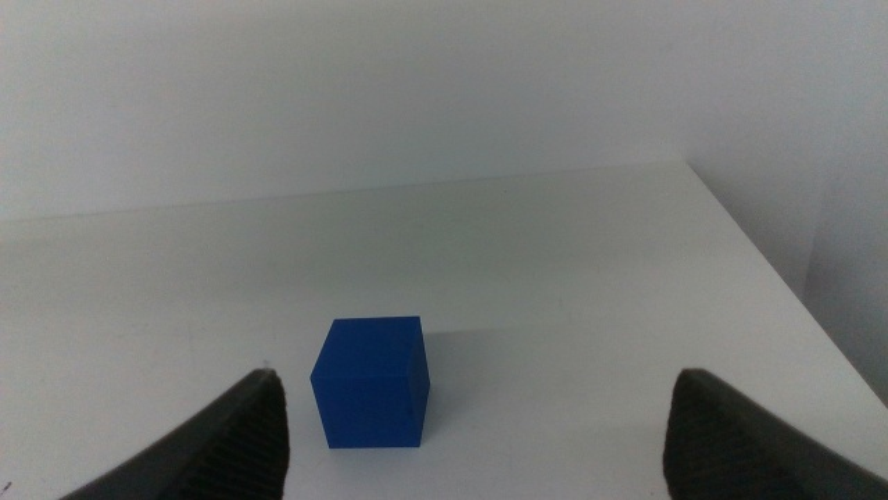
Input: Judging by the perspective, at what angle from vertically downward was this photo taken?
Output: Around 61 degrees
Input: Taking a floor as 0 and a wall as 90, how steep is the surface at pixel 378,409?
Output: Around 87 degrees
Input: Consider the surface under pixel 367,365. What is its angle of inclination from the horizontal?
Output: Around 1 degree
